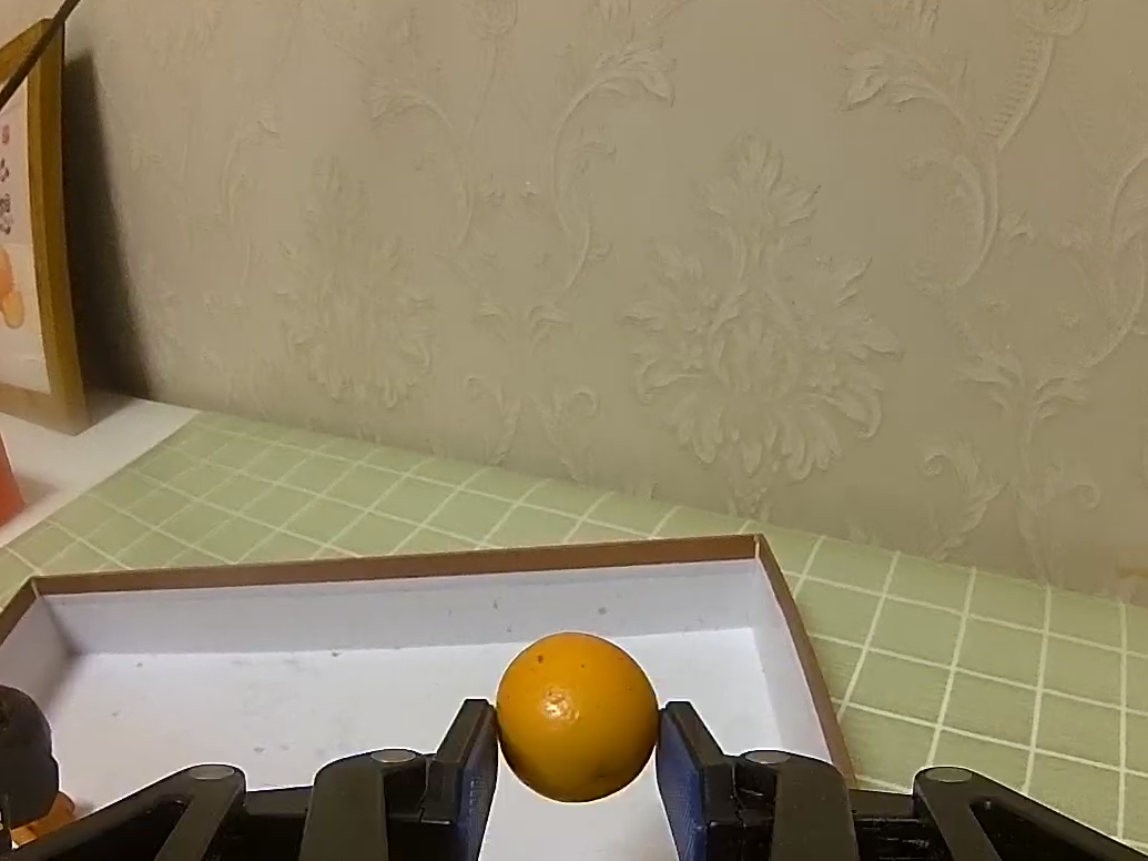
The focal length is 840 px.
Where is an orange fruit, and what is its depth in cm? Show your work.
Position in the image: (576, 704)
Endpoints: (566, 632), (588, 800)
Apparent span = √((588 − 566)² + (800 − 632)²) = 169 px
True span ≈ 2.9 cm
Depth = focal length × true span / apparent span = 840 × 2.9 / 169 = 14.4 cm
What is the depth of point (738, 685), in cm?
31.3
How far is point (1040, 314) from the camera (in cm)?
31.5
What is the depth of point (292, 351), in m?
0.554
